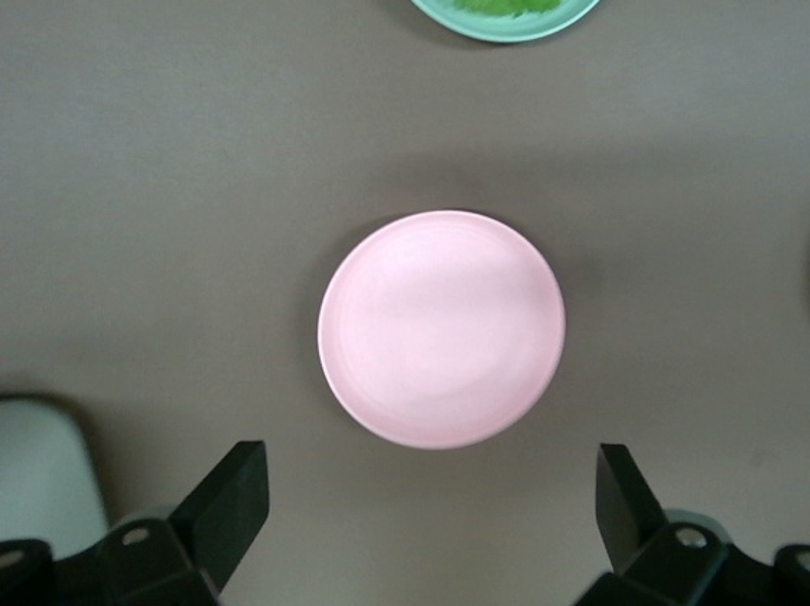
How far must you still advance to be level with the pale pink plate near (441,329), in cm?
about 30.7cm
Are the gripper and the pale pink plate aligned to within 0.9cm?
no
